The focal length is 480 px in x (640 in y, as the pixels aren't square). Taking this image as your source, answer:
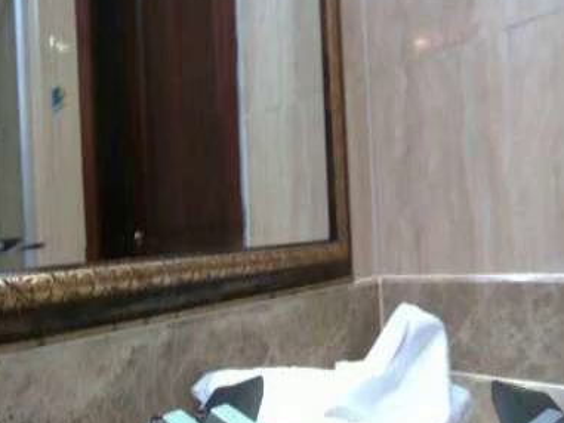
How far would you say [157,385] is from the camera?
536 mm

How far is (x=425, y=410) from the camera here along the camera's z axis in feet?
1.462

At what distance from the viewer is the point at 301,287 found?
698 millimetres

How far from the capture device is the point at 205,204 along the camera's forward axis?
1334 mm

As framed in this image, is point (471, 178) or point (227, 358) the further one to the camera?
point (471, 178)

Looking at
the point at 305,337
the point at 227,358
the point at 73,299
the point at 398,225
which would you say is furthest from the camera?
the point at 398,225

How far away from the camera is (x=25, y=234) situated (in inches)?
73.70

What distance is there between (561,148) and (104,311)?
590 mm

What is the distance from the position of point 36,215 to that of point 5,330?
1.549m

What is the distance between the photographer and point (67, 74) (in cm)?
168.4

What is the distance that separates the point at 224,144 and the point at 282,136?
0.221 meters

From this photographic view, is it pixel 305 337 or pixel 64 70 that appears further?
pixel 64 70

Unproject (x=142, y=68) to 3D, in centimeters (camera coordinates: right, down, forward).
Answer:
(-41.5, -32.7, 156.3)

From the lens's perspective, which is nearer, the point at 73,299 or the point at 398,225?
the point at 73,299

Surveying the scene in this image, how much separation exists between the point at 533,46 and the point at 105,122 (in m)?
1.283

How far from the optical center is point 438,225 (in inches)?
29.71

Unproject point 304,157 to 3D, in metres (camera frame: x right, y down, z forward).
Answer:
(0.049, -0.080, 0.963)

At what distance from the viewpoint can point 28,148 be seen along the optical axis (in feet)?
6.134

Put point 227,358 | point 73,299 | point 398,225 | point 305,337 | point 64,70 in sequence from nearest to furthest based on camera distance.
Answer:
point 73,299 < point 227,358 < point 305,337 < point 398,225 < point 64,70

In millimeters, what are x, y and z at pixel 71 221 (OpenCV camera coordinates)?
(-672, 26, 1683)

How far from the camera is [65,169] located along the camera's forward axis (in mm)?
1706

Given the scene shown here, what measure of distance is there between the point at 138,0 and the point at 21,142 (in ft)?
2.128

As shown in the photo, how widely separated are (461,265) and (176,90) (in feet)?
3.182
